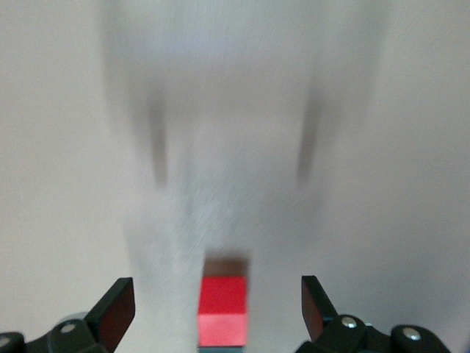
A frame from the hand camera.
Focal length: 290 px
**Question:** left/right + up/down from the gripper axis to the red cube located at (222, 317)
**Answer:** 0.2 cm right, 3.2 cm down

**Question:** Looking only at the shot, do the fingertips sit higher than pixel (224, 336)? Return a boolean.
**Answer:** true

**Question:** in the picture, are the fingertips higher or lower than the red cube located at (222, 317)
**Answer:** higher

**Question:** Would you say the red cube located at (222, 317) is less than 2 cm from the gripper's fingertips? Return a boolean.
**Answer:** false

